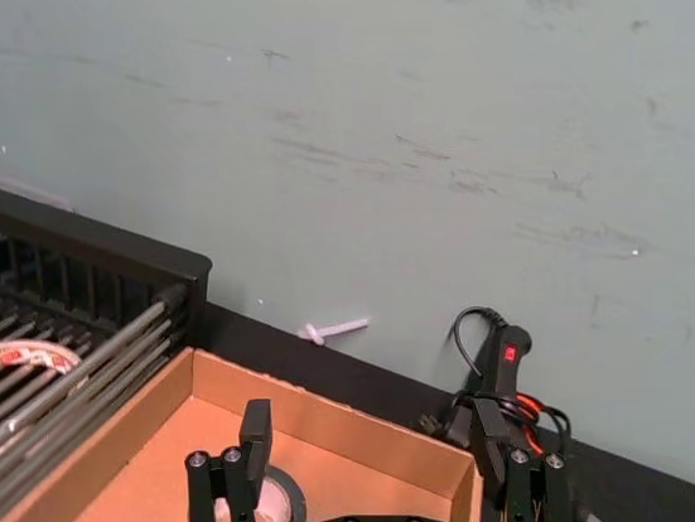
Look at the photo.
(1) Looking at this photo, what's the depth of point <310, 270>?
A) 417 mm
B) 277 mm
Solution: A
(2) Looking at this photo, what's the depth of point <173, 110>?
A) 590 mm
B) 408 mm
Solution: B
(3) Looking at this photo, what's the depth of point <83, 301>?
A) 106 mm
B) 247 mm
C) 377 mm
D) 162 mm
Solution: C
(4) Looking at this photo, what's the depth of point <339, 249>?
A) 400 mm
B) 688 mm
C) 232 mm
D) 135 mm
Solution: A
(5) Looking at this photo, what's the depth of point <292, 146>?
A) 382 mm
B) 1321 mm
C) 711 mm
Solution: A
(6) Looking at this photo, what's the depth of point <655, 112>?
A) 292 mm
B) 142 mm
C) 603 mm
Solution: A
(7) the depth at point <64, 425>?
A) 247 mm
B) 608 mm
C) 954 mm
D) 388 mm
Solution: A
